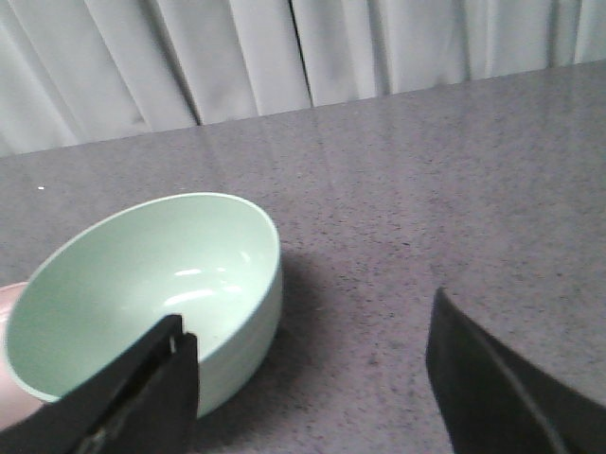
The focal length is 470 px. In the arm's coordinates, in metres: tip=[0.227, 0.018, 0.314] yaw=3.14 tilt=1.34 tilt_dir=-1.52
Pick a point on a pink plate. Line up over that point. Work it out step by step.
Pink plate: pixel (17, 404)
Going straight down, the gripper lands: below the image
Error right in the image ≈ -0.288 m
Error up in the image ≈ 0.156 m
Image right, in the arm's axes = (cos(yaw), sin(yaw)) = (cos(3.14), sin(3.14)) = (-1.000, 0.002)
Image up, in the arm's axes = (-sin(yaw), cos(yaw)) = (-0.002, -1.000)
Move = error right · image right + error up · image up = -0.288 · (-1.000, 0.002) + 0.156 · (-0.002, -1.000) = (0.288, -0.157) m
New position = tip + move = (0.227, 0.018) + (0.288, -0.157) = (0.515, -0.139) m
Distance to move = √(0.288² + (-0.157)²) = 0.328 m
Already lined up (within 0.02 m)? 0.328 ≥ 0.02, so no
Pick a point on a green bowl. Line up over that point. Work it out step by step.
Green bowl: pixel (194, 255)
Going straight down, the gripper lands: below the image
Error right in the image ≈ -0.138 m
Error up in the image ≈ 0.255 m
Image right, in the arm's axes = (cos(yaw), sin(yaw)) = (cos(3.14), sin(3.14)) = (-1.000, 0.002)
Image up, in the arm's axes = (-sin(yaw), cos(yaw)) = (-0.002, -1.000)
Move = error right · image right + error up · image up = -0.138 · (-1.000, 0.002) + 0.255 · (-0.002, -1.000) = (0.137, -0.255) m
New position = tip + move = (0.227, 0.018) + (0.137, -0.255) = (0.364, -0.237) m
Distance to move = √(0.137² + (-0.255)²) = 0.289 m
Already lined up (within 0.02 m)? 0.289 ≥ 0.02, so no
